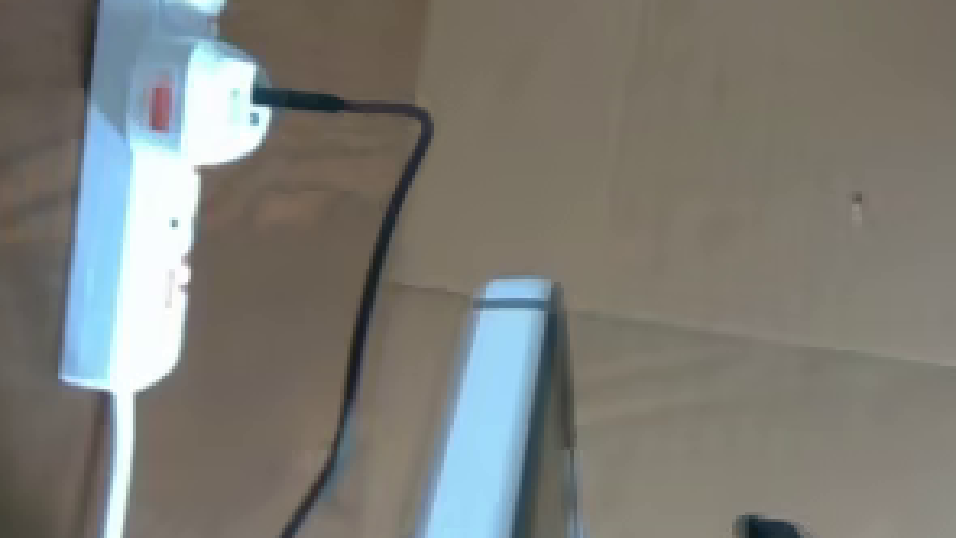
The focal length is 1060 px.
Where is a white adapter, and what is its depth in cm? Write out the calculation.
Position in the image: (173, 121)
Edges: (87, 140), (238, 155)
Size in pixels = √((238 − 87)² + (155 − 140)²) = 152 px
Actual size ≈ 5.9 cm
Distance = focal length × actual size / size in pixels = 1060 × 5.9 / 152 = 41.1 cm
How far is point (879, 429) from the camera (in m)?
0.796
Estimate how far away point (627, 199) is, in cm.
82.3
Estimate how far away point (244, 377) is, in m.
0.612
